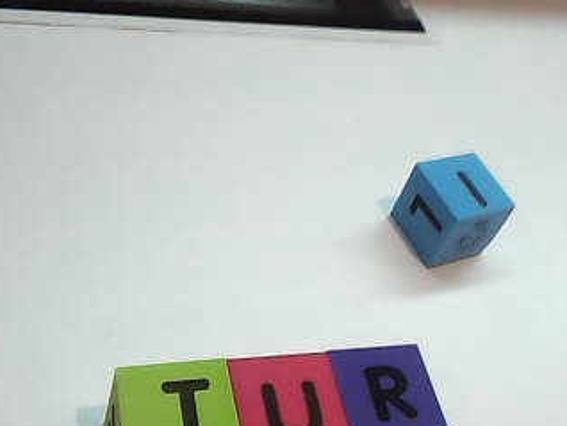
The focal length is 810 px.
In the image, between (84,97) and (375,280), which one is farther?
(84,97)

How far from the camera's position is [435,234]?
1.666ft

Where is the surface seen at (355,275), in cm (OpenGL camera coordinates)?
(4.5, -3.9, -50.4)

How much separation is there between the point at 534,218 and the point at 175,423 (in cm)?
34.0

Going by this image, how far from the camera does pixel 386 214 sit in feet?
1.80

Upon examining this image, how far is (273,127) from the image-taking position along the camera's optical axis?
57.9cm

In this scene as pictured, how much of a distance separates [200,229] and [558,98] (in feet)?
1.23

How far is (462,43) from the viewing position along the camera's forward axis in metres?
0.72

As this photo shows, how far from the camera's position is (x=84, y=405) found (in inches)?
15.95

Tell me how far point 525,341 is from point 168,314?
22.4 cm

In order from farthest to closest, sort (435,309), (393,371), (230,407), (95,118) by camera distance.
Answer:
(95,118), (435,309), (393,371), (230,407)

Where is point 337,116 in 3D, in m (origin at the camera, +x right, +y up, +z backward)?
(0.041, 0.072, -0.607)

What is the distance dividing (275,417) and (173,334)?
99mm

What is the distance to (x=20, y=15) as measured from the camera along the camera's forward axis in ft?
1.94

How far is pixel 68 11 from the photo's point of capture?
0.61 meters

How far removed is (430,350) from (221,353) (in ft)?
0.42

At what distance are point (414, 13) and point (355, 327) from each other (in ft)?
1.20

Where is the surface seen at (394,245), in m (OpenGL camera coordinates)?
(0.074, -0.021, -0.531)

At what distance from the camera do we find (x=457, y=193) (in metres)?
0.51

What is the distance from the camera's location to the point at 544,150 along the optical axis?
0.65 m

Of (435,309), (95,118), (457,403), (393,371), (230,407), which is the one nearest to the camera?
(230,407)

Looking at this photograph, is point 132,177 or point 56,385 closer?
point 56,385

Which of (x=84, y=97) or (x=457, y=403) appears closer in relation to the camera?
(x=457, y=403)
